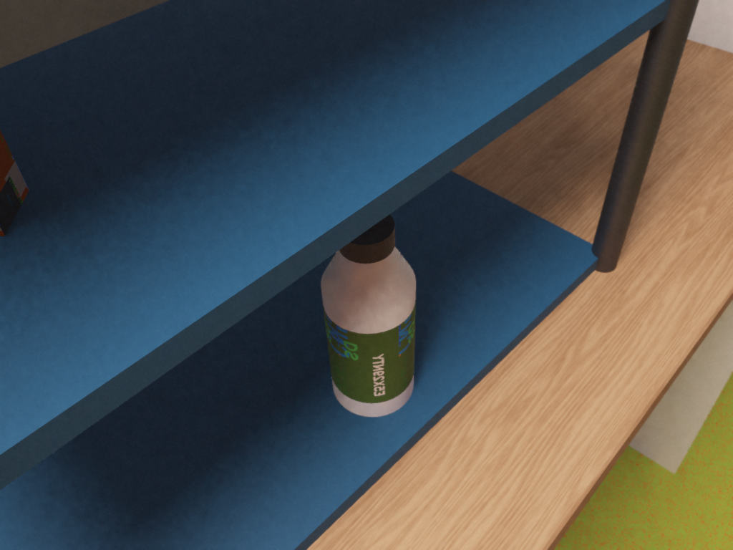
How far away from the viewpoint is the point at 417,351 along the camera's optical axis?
469mm

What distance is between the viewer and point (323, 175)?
0.918ft

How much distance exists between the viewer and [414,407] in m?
0.438

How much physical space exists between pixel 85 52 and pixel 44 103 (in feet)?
0.161

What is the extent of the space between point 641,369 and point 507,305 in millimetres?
98

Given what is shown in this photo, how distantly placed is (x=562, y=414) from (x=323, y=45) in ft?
0.885

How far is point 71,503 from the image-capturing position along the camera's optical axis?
1.313ft

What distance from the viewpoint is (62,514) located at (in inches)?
15.58

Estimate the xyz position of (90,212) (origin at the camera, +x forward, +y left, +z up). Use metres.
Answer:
(0.268, 0.107, 0.024)

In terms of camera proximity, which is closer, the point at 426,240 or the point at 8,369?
the point at 8,369

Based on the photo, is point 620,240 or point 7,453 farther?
point 620,240

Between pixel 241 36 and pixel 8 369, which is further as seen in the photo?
pixel 241 36

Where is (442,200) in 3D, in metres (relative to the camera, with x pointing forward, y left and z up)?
(0.580, -0.063, 0.063)

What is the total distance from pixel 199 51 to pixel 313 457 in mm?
238

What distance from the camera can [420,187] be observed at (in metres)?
0.288

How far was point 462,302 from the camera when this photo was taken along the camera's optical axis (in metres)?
0.499

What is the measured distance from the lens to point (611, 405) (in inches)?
17.66

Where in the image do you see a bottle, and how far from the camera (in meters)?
(371, 322), 0.370 meters
